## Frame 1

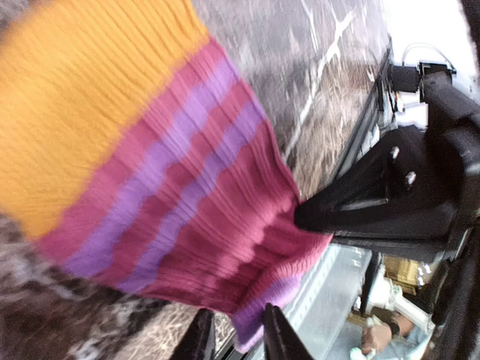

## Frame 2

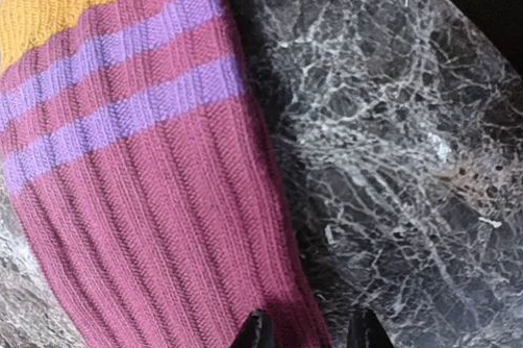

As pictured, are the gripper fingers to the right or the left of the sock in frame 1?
Right.
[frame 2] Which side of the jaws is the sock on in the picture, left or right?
Left.
